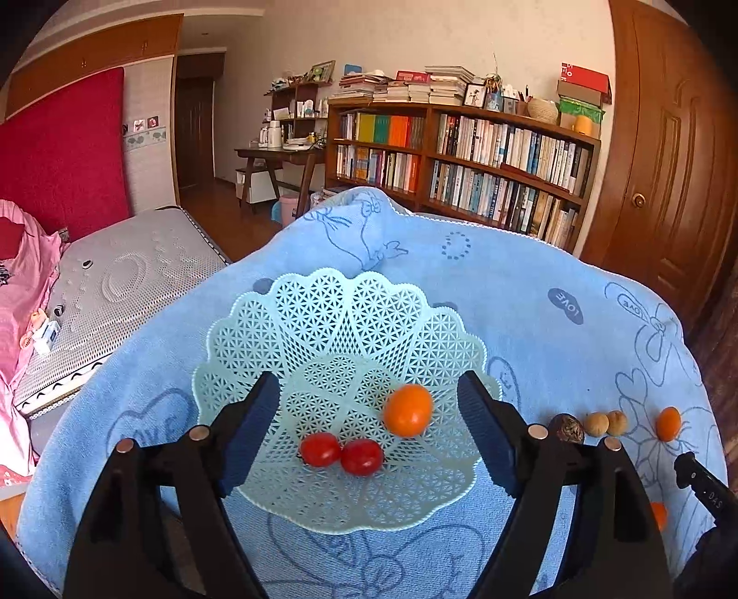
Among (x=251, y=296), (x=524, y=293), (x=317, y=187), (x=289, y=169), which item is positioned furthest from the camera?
(x=289, y=169)

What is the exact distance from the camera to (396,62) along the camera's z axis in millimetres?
1314

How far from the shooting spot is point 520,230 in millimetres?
1128

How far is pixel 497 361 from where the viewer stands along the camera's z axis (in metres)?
0.26

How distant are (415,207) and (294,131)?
4.598 feet

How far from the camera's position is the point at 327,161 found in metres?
1.80

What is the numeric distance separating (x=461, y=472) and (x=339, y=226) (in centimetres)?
30.2

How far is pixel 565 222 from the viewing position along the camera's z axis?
938mm

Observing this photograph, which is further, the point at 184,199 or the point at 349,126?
the point at 184,199

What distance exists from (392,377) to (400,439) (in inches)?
2.35

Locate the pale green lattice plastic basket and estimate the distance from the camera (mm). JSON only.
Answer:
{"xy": [322, 314], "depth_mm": 259}

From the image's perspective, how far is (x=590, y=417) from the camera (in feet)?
0.63

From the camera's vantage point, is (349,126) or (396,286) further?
(349,126)

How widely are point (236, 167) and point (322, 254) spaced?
4265 millimetres

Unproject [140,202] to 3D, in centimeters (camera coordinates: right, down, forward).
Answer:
(-259.5, -115.2, 235.3)

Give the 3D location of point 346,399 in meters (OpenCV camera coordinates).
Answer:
(-0.016, 0.079, 0.220)

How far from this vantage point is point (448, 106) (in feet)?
3.48

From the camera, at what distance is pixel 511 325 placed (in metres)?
0.31

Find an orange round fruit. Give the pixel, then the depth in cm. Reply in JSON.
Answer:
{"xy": [408, 409], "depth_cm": 19.0}
